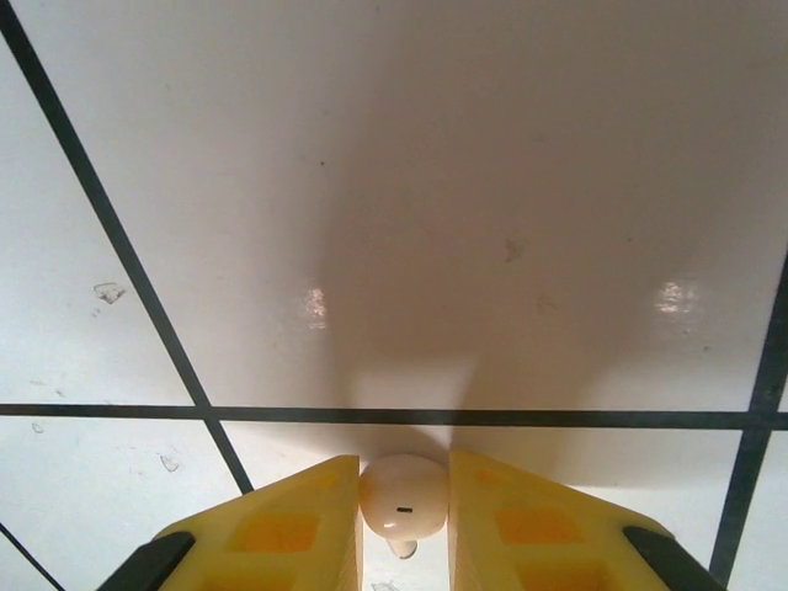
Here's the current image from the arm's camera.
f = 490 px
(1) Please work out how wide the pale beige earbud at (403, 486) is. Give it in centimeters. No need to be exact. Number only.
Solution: 2
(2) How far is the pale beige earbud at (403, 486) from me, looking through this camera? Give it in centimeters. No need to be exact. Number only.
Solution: 9
